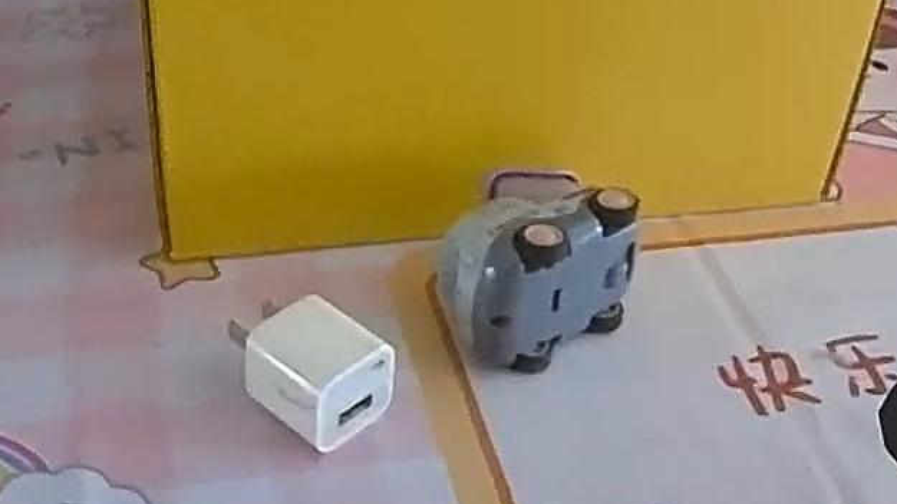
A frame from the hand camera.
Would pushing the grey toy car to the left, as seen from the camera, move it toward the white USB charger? Yes.
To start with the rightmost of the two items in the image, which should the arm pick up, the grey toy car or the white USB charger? The grey toy car.
